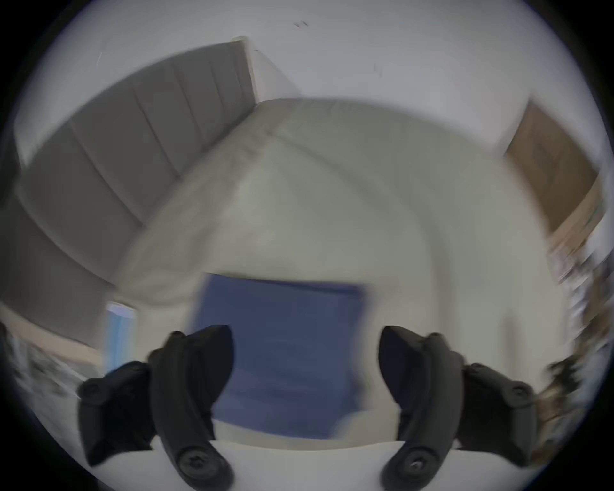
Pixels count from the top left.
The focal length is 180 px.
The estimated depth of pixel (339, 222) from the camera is 32 cm.
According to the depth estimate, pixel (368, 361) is 21 cm from the camera.
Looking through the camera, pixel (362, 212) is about 33 cm away.
